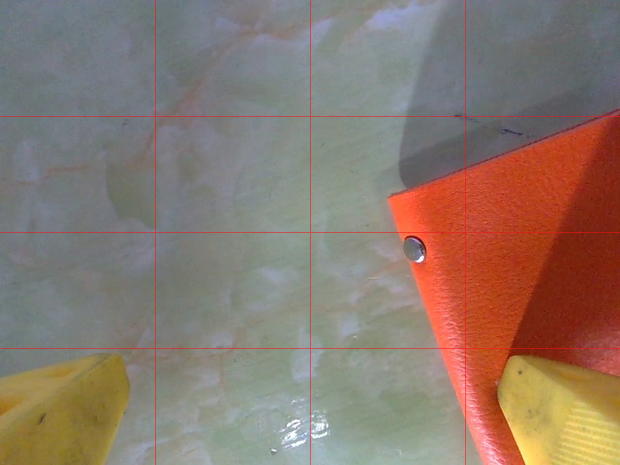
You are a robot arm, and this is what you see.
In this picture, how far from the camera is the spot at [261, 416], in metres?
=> Roughly 0.11 metres.
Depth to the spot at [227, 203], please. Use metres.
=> I'd say 0.10 metres.
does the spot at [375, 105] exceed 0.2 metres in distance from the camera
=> no
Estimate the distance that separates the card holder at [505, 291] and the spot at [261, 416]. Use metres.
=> Estimated: 0.07 metres.
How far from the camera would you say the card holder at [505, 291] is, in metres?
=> It's 0.09 metres away.
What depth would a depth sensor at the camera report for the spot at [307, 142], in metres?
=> Roughly 0.10 metres.
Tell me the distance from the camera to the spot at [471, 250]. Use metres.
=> 0.09 metres, roughly.
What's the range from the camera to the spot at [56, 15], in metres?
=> 0.10 metres from the camera.
